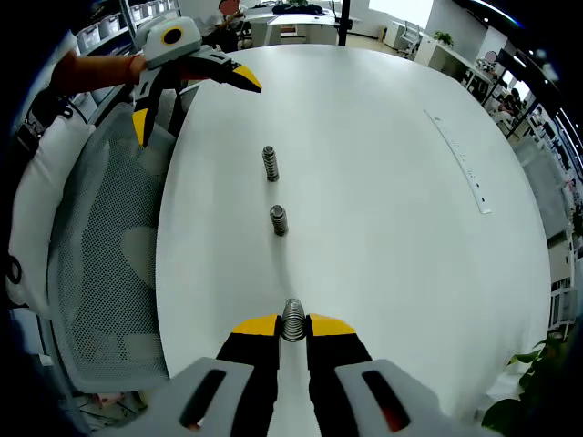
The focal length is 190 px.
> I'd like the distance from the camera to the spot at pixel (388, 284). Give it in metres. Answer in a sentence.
From where the picture was taken, the spot at pixel (388, 284) is about 0.210 metres away.
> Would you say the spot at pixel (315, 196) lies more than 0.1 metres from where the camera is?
Yes
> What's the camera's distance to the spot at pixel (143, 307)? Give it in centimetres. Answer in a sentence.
Along the camera's viewing axis, the spot at pixel (143, 307) is 19.5 centimetres out.
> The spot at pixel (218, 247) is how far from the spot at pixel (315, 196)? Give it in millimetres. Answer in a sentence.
As the crow flies, the spot at pixel (315, 196) to the spot at pixel (218, 247) is 142 millimetres.
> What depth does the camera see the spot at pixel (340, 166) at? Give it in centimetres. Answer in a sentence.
The range from the camera to the spot at pixel (340, 166) is 26.8 centimetres.
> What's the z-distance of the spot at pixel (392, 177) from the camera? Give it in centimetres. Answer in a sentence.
In this image, the depth of the spot at pixel (392, 177) is roughly 26.3 centimetres.
